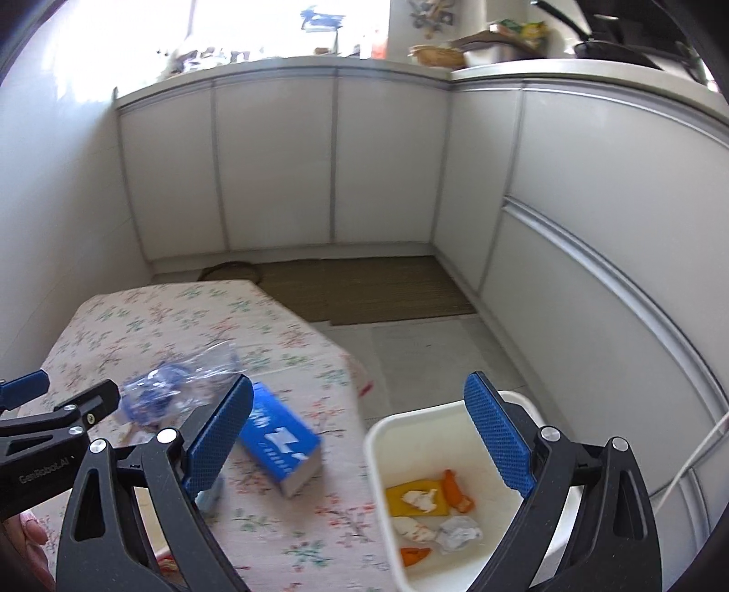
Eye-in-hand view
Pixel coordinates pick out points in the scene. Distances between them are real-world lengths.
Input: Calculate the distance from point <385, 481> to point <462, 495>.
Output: 15.8 centimetres.
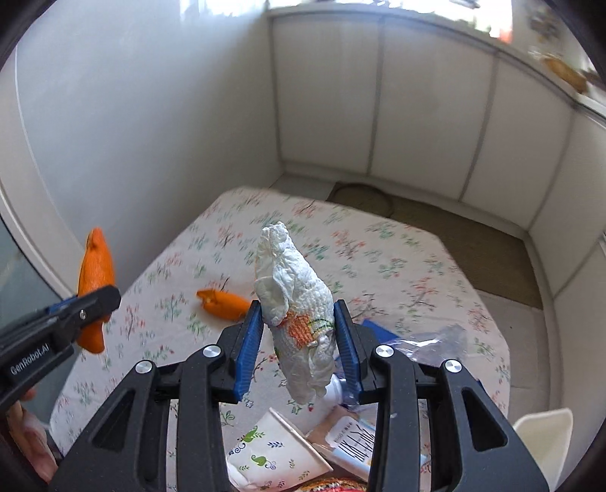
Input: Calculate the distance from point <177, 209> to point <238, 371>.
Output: 57.7 centimetres.
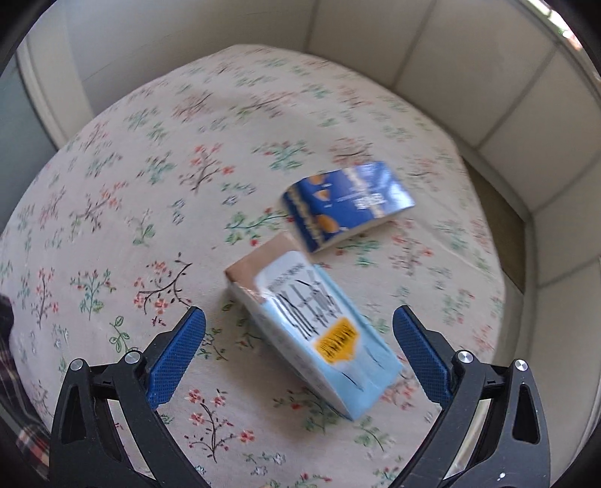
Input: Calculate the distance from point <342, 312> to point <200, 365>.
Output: 10.0 centimetres.
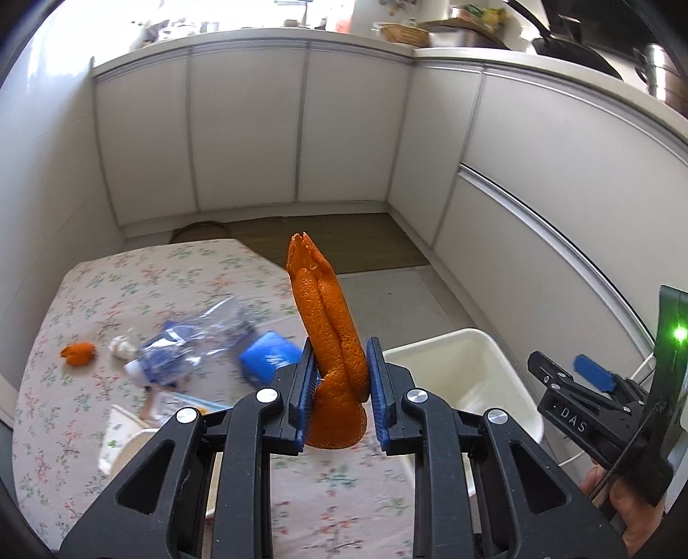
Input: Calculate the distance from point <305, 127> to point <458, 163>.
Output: 53.5 centimetres.
